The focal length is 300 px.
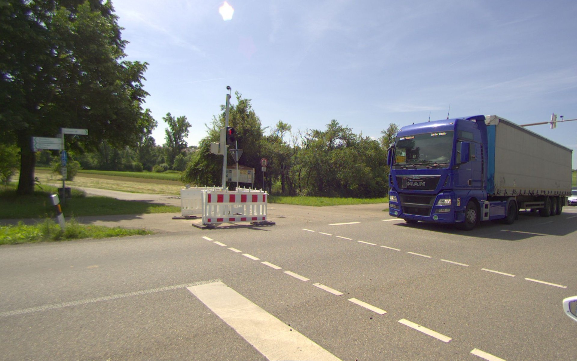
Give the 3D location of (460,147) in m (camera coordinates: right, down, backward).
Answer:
(5.62, -1.10, -9.78)

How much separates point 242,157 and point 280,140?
376cm

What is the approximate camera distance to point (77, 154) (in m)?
18.7

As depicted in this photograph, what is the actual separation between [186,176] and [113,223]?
49.5 feet

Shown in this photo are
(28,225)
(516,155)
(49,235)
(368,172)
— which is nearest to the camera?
(49,235)

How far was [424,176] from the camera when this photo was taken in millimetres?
10573

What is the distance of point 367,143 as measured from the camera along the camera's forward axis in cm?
3021

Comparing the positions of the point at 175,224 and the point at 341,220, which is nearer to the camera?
the point at 175,224

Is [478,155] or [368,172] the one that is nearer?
[478,155]

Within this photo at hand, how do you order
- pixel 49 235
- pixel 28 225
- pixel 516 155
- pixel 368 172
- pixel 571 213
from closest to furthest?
pixel 49 235, pixel 28 225, pixel 516 155, pixel 571 213, pixel 368 172

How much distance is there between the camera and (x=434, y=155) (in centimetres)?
1249

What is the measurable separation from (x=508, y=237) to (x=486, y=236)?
0.65 metres

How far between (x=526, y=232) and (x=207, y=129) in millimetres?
19261

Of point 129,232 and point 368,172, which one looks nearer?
point 129,232

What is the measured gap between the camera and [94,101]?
13264 millimetres

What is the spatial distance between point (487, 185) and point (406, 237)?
5.16m

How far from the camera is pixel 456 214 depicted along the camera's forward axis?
9733 mm

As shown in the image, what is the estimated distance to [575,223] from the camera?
12.6 meters

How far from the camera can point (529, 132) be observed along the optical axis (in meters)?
13.9

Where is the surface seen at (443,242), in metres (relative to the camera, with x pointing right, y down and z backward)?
(3.90, 1.47, -7.58)

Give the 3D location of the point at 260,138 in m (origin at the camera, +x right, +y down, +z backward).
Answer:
(-2.60, -3.62, -25.18)

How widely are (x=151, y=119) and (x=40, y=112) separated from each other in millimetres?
4874

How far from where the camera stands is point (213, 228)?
8.79m
